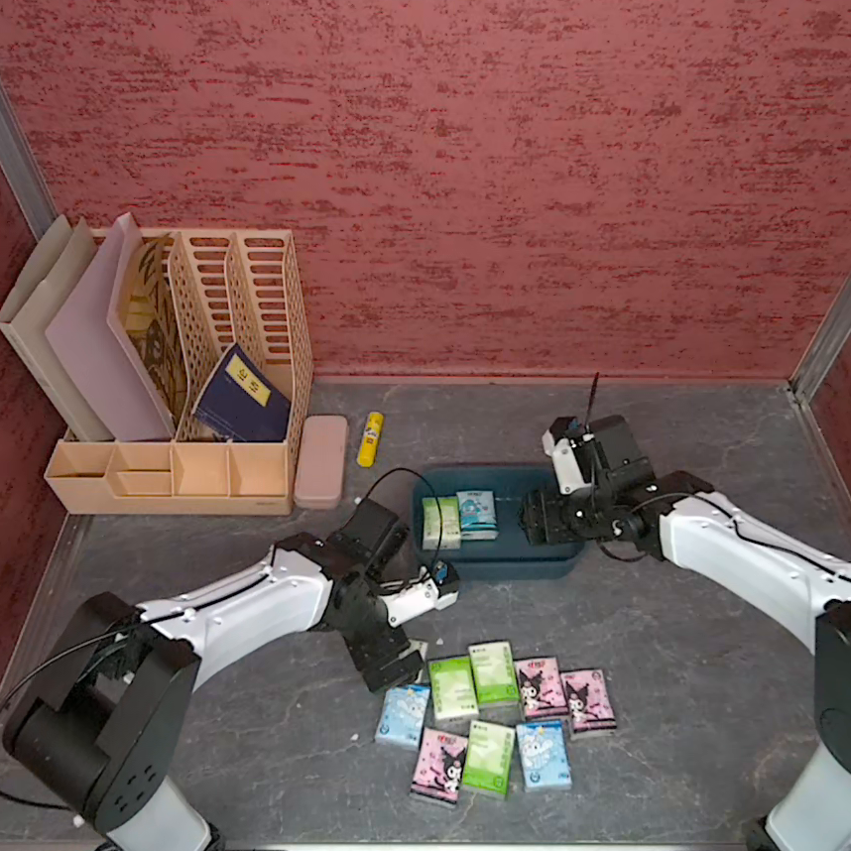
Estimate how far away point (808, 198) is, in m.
1.008
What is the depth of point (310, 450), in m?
1.119
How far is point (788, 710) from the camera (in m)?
0.891
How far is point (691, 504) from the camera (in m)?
0.643
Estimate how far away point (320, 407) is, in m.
1.199
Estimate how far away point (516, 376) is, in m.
1.268
